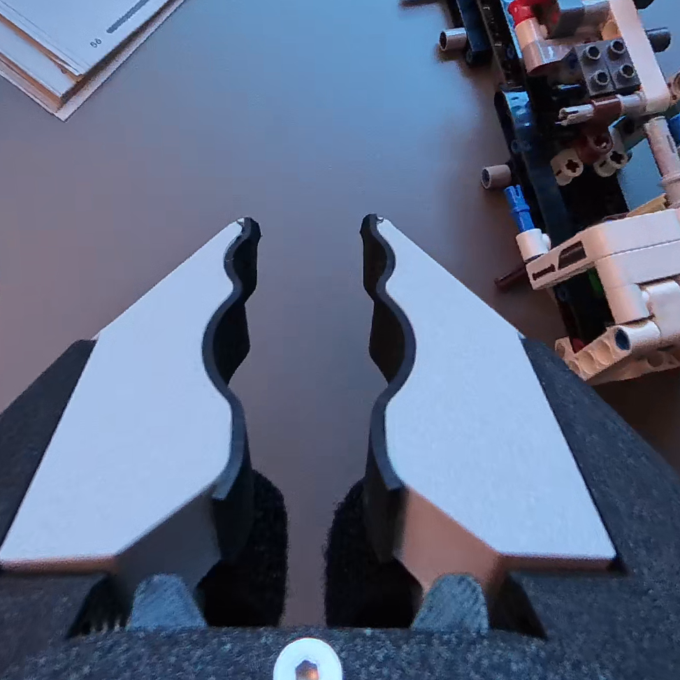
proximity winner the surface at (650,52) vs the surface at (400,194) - The surface at (650,52)
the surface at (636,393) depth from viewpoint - 7.8 inches
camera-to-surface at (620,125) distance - 7.3 inches
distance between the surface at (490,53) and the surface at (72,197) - 6.3 inches
